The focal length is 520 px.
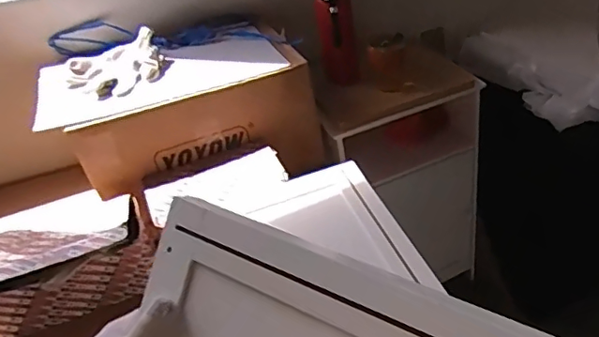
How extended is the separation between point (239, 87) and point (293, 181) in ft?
0.887

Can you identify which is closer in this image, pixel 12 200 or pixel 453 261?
pixel 12 200

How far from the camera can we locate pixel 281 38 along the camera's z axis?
119.8 cm

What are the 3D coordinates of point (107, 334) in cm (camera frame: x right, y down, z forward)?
(-14.5, 13.3, 45.6)

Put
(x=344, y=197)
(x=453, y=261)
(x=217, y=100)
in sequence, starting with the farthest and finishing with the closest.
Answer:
(x=453, y=261) > (x=217, y=100) > (x=344, y=197)

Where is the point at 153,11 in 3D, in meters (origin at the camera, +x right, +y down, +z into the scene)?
(-0.337, -0.380, 1.408)

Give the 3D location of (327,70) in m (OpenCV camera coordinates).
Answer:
(0.076, -0.229, 1.262)

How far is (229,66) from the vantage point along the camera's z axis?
1.126 metres

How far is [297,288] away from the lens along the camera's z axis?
43.1 cm

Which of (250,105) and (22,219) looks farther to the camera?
(22,219)

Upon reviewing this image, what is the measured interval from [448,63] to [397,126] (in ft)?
1.031

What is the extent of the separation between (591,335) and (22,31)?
179.0cm

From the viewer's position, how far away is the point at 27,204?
1243 mm

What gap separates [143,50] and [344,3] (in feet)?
1.397

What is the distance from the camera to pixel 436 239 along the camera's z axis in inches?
58.69

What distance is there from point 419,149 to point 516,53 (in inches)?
15.25

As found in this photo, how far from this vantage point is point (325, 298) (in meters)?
0.431

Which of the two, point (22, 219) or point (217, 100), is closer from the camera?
point (217, 100)

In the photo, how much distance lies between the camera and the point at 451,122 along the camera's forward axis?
4.809 feet

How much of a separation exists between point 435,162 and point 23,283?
93.9 cm

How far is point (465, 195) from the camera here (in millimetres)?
1432

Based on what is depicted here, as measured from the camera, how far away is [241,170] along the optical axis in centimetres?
99.3

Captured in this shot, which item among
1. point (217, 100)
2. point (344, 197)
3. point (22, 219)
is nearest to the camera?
point (344, 197)
